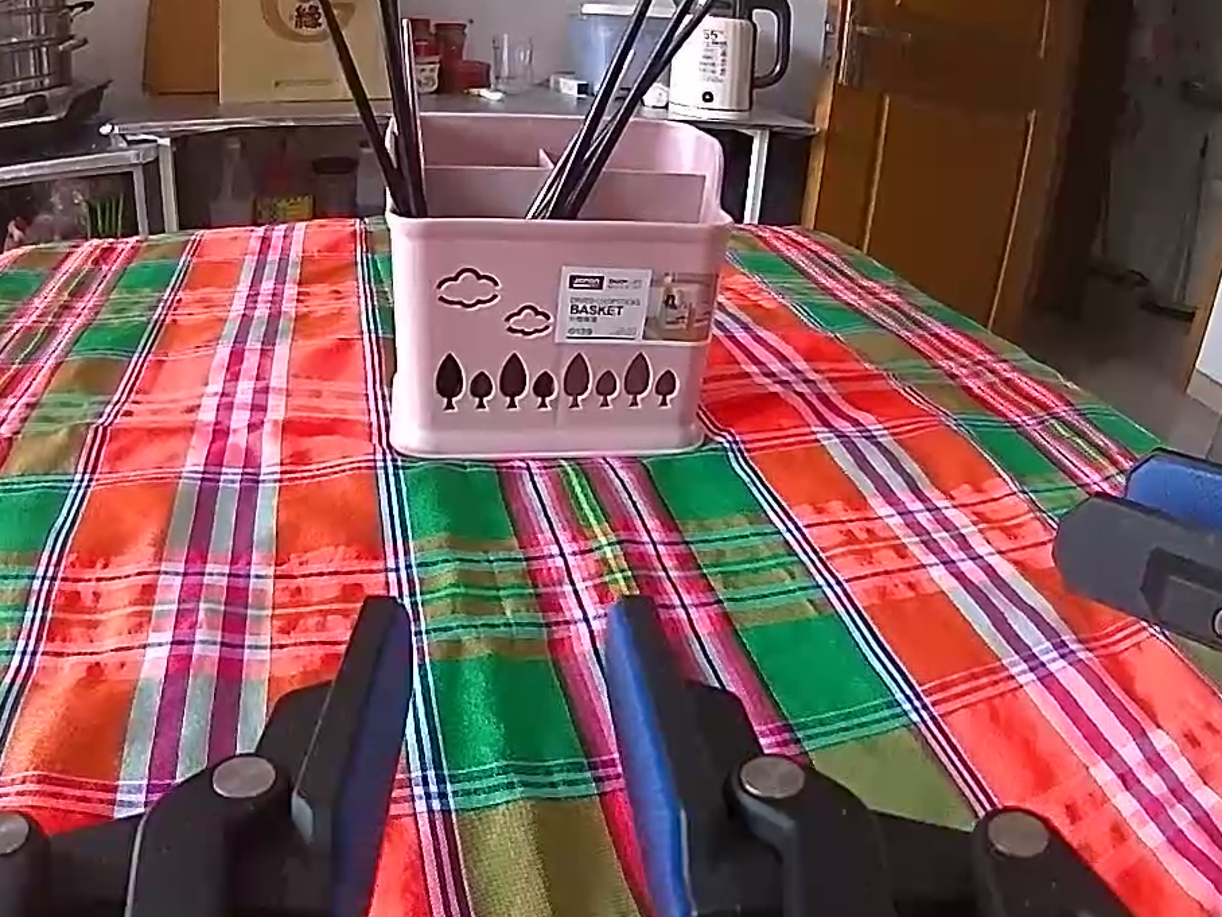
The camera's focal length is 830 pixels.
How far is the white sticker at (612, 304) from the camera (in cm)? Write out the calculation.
Real span ≈ 4.0 cm
Opposite edges: (559, 304), (649, 304)
Apparent span = 649 - 559 = 90 px
Distance = focal length * real span / apparent span = 830 * 4.0 / 90 = 36.9 cm
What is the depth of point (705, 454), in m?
0.38
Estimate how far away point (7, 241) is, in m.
1.21
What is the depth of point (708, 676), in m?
0.26
